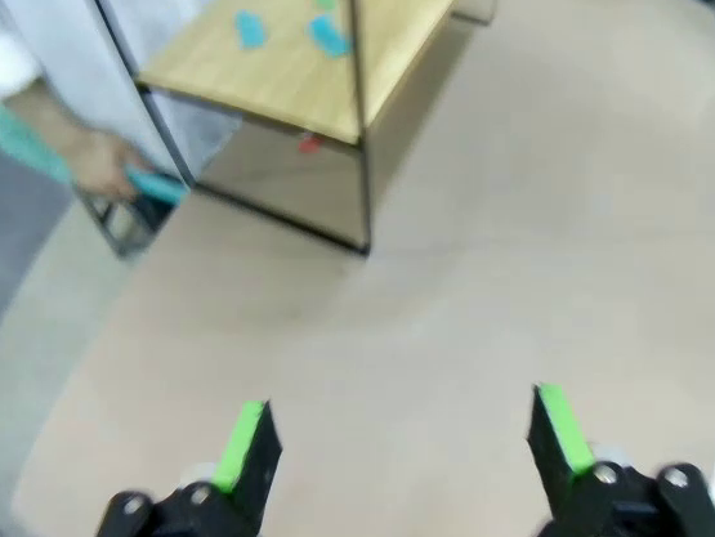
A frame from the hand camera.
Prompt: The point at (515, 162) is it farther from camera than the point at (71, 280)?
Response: Nope

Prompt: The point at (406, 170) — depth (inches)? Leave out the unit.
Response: 18.3

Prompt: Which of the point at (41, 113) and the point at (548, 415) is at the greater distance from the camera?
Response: point at (41, 113)

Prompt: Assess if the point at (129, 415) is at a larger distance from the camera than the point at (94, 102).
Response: Nope

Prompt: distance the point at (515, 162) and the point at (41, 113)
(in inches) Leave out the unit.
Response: 22.6

